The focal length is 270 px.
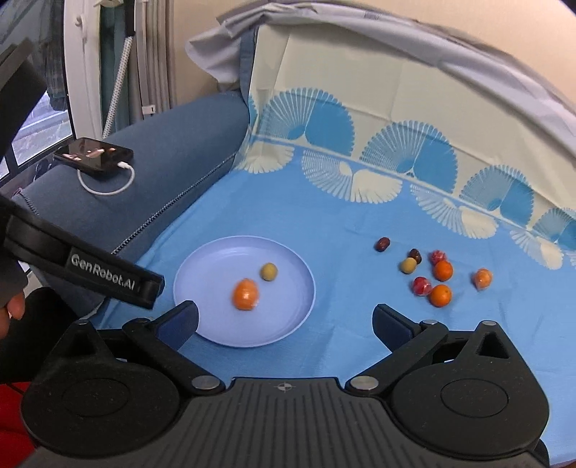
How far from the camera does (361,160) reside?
68.6cm

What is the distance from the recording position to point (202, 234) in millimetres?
473

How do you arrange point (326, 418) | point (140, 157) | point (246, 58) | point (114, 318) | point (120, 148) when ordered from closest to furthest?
1. point (326, 418)
2. point (114, 318)
3. point (120, 148)
4. point (140, 157)
5. point (246, 58)

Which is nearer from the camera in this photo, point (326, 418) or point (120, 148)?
point (326, 418)

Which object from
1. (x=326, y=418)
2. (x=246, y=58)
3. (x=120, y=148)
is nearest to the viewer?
(x=326, y=418)

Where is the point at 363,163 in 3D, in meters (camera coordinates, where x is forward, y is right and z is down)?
(0.688, 0.208, -0.213)

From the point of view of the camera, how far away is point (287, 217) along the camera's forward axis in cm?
53.9

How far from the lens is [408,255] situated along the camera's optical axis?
0.47 metres

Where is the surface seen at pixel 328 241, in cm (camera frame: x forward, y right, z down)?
(49.7, 7.8, 0.0)

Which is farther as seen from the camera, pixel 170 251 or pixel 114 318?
pixel 170 251

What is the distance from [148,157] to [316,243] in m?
0.34

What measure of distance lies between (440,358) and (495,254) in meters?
0.60

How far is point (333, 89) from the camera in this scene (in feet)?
2.03

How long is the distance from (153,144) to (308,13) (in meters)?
0.54

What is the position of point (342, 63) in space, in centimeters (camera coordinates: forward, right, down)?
(58.1, 14.6, -46.4)

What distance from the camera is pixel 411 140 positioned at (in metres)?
0.62

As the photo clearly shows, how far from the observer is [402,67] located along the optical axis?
1.763 ft

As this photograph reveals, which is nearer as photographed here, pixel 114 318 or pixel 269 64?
pixel 114 318

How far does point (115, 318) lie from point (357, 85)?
72.6 cm

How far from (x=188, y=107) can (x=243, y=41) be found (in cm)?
27.6

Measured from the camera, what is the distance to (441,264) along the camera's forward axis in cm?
43.6

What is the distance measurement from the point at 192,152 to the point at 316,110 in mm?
352

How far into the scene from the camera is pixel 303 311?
14.02 inches
